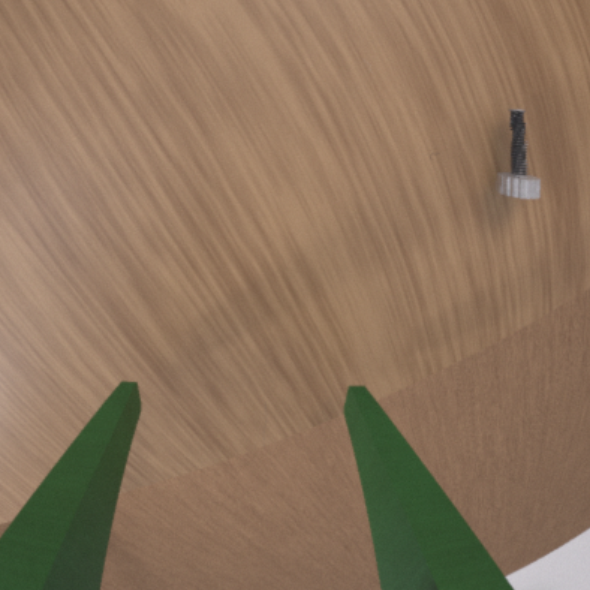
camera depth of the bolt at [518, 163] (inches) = 5
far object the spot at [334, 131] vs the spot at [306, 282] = spot at [306, 282]
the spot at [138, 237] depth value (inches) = 5
